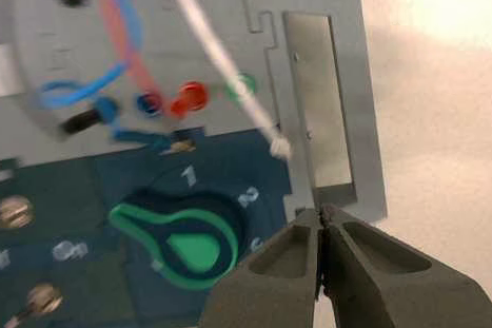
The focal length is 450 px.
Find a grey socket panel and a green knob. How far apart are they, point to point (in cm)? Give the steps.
Grey socket panel: pixel (61, 118), depth ~ 22.4 cm
Green knob: pixel (182, 244), depth ~ 21.8 cm
Difference in the image plane ~ 8.8 cm
Depth difference = 22.4 - 21.8 = 0.6 cm
Total distance = sqrt(difference in the image plane**2 + depth difference**2) = sqrt(8.8**2 + 0.6**2) = 8.8 cm
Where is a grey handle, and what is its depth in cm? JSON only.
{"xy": [326, 96], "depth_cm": 29.2}
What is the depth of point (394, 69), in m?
0.298
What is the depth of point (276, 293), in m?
0.080
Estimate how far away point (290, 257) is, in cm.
9.7
